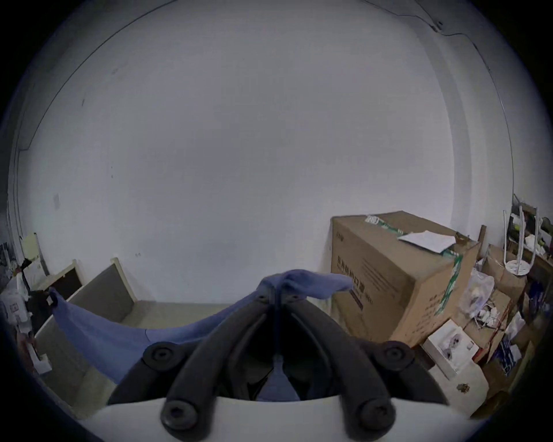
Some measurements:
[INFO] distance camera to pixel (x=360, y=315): 58.0 cm
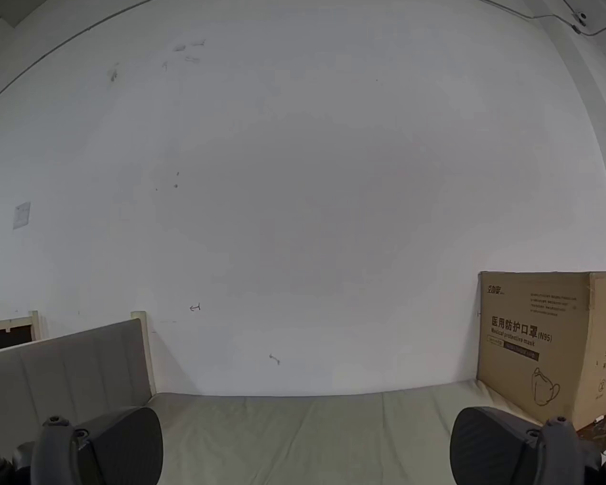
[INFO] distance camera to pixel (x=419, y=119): 114.5 cm
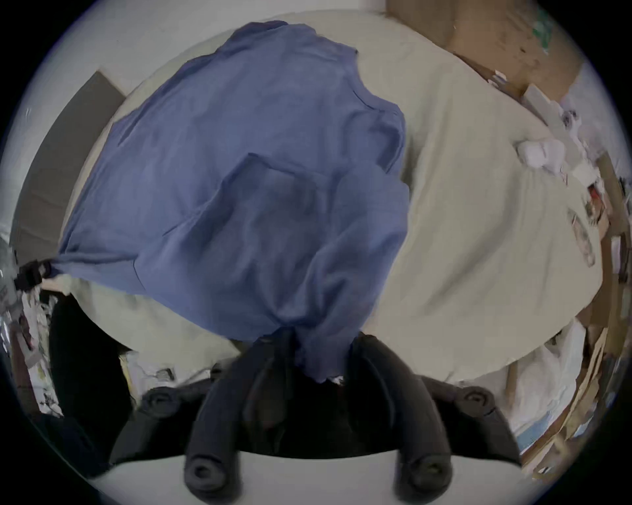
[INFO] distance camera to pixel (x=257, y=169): 13.8 cm
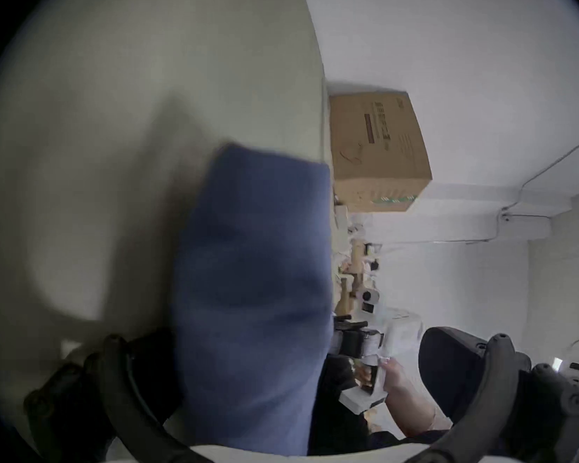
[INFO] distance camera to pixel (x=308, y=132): 33.5 cm
